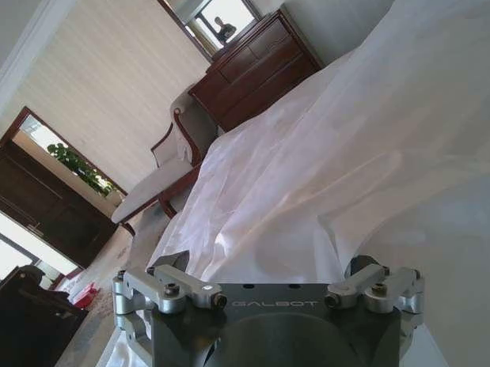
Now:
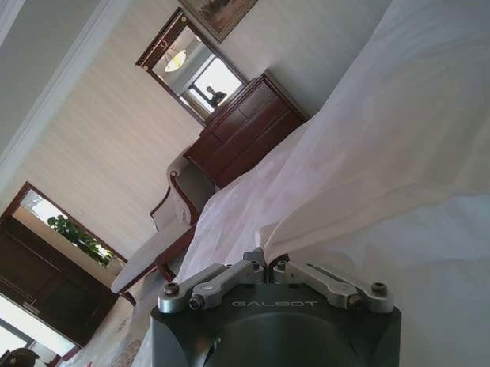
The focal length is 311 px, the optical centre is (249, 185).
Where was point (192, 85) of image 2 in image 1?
[199, 14]
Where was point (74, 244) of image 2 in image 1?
[75, 173]
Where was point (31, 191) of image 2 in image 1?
[30, 116]
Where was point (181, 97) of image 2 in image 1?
[187, 27]
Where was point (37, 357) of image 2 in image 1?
[43, 274]
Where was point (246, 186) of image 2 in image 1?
[254, 132]
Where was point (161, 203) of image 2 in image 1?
[163, 140]
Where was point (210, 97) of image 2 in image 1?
[217, 30]
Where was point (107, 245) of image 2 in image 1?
[107, 177]
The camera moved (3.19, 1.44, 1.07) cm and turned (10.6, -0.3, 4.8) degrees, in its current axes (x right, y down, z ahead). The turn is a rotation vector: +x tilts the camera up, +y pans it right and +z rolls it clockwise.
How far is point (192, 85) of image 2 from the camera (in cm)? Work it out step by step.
Same point in image 1: (199, 14)
Lens distortion: small
With the camera's turn undone = (199, 14) rotated by (-10.6, 0.3, -4.8) degrees = (194, 87)
Shift in x = 194 - 192 = 2 px, too small to triangulate
Depth: about 322.2 cm
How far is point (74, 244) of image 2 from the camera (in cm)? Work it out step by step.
Same point in image 1: (75, 173)
Lens distortion: small
With the camera's turn undone = (75, 173) rotated by (-10.6, 0.3, -4.8) degrees = (77, 246)
Shift in x = 77 - 74 = 3 px, too small to triangulate
Depth: about 476.7 cm
